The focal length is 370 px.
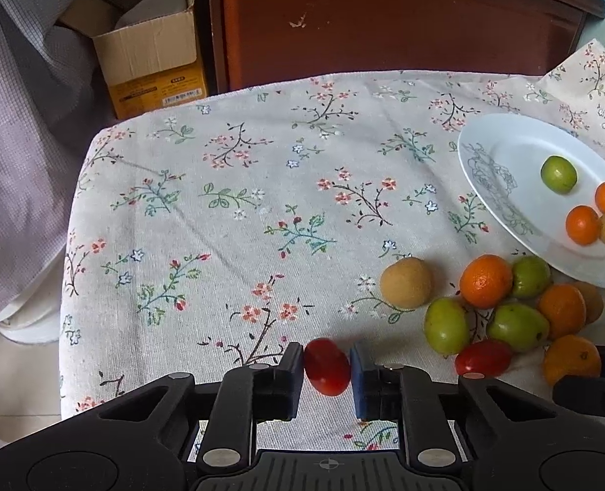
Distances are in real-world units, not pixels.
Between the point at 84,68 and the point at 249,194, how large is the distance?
0.997 feet

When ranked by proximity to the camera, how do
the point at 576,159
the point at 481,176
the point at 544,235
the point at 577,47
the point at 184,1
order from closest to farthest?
the point at 544,235 → the point at 481,176 → the point at 576,159 → the point at 577,47 → the point at 184,1

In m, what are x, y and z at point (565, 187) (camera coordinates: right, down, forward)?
(0.212, -0.050, 0.240)

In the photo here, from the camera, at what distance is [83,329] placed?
17.8 cm

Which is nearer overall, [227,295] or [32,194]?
[227,295]

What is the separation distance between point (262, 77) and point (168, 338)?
248 mm

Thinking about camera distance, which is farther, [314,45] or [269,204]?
[314,45]

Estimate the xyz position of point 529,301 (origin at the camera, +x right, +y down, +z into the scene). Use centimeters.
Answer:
(13.6, 3.2, 18.8)

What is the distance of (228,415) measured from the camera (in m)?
0.076

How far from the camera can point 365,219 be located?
235mm

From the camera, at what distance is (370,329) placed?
0.615 feet

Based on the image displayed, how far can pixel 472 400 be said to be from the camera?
0.080 metres

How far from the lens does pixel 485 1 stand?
0.282m

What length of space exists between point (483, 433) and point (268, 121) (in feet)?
0.924

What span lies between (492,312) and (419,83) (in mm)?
248

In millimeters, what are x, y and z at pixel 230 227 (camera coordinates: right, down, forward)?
(-45, -12, 229)

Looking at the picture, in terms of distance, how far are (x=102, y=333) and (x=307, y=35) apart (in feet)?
0.942

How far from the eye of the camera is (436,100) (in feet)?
1.035

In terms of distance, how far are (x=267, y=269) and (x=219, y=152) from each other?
4.58 inches

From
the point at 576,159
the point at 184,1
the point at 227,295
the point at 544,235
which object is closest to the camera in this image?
the point at 227,295

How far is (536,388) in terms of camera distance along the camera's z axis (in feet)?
0.523

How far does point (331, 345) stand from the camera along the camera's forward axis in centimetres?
15.6

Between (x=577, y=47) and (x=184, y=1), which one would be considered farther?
(x=184, y=1)
